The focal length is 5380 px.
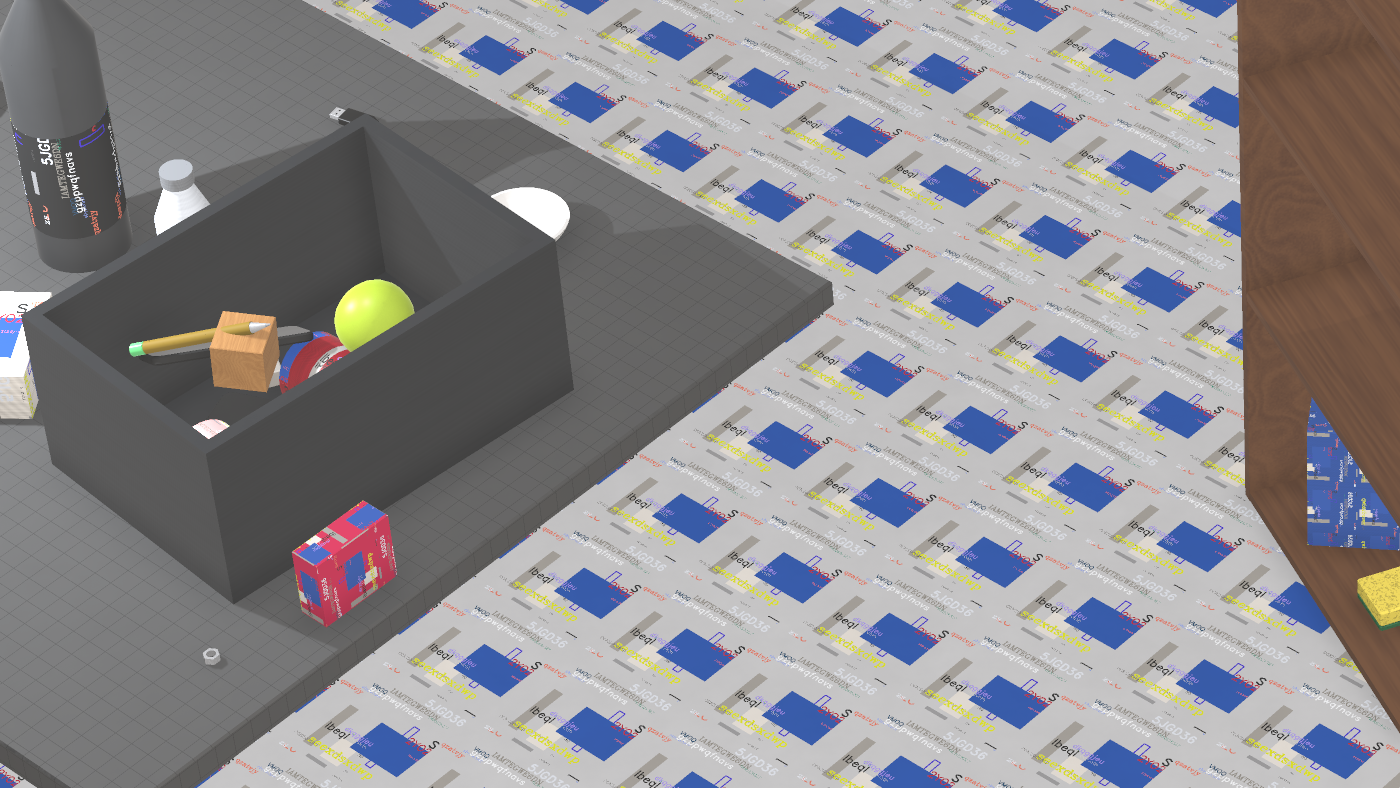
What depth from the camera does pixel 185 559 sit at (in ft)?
15.01

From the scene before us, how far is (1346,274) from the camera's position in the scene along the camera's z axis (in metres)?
5.58

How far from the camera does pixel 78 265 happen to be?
4.89 m

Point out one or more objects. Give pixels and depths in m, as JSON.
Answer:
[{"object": "box", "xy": [344, 563], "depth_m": 4.492}, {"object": "marker", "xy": [192, 338], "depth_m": 4.586}]

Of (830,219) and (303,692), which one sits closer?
(303,692)

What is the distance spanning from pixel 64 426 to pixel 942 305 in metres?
1.64

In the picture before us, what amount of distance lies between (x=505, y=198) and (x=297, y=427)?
1.581 feet

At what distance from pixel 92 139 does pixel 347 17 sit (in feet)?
5.77

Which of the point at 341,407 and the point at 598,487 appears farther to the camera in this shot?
the point at 598,487

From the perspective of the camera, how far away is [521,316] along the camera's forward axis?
4.62 m

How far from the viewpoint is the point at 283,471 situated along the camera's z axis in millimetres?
4508

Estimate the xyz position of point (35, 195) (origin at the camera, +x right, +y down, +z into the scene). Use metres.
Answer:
(-0.600, -0.179, 4.853)

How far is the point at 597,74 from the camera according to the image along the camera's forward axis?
6426mm

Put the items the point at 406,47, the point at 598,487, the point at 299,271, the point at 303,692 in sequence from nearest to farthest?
the point at 303,692 < the point at 299,271 < the point at 598,487 < the point at 406,47

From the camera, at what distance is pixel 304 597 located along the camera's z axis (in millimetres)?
4510

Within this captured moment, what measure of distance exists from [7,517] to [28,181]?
14.12 inches

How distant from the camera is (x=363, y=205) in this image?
4798 mm

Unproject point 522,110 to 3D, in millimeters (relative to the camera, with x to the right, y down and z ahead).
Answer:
(-211, -336, 6384)
